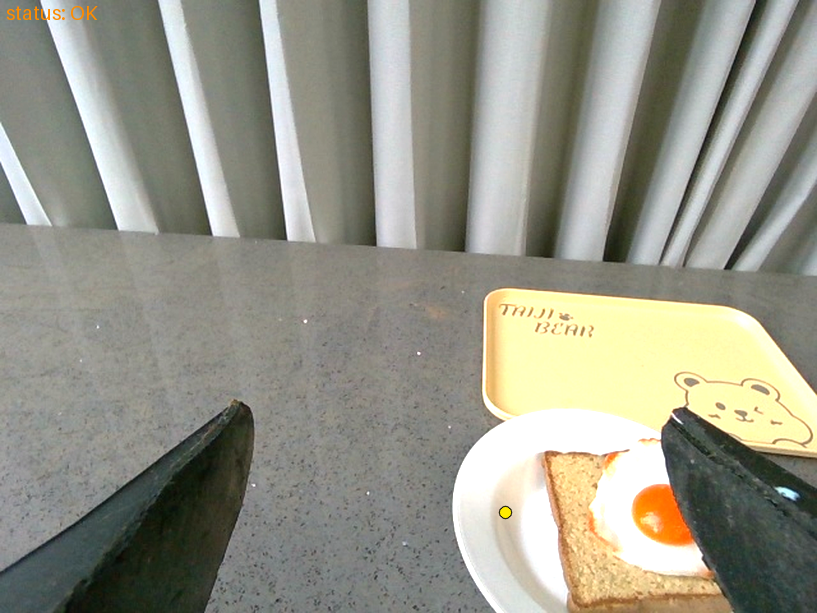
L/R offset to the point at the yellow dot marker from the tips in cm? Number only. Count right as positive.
5.9
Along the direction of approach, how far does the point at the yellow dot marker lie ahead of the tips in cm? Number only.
15.9
